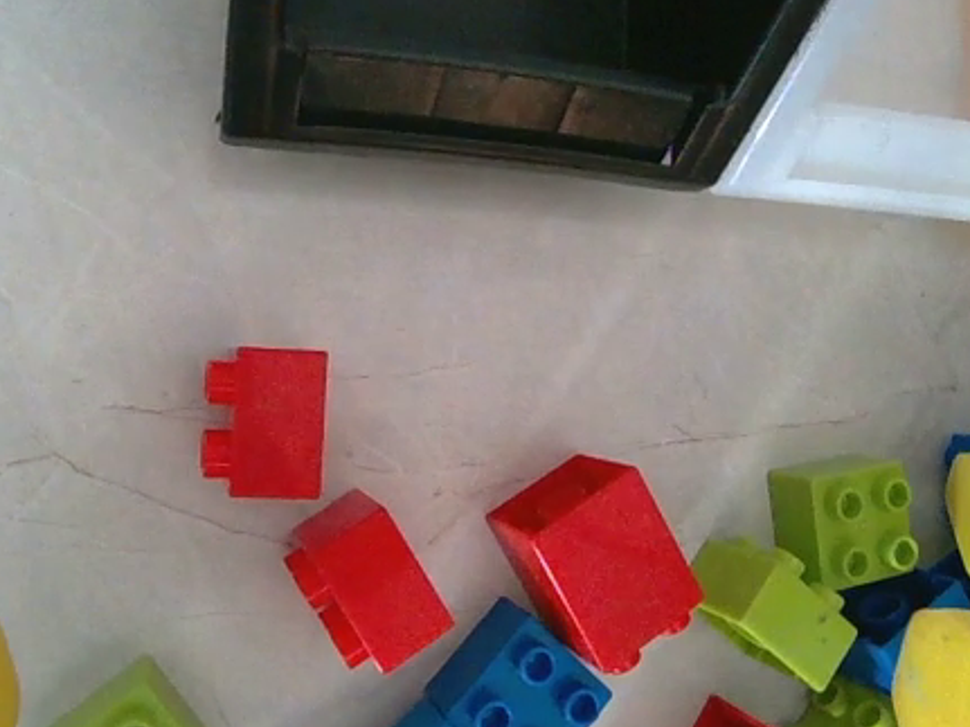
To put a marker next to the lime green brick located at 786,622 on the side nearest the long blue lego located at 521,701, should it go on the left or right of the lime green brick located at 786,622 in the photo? left
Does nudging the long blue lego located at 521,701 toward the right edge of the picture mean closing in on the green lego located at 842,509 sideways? yes
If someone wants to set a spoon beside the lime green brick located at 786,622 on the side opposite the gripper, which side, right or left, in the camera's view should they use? right
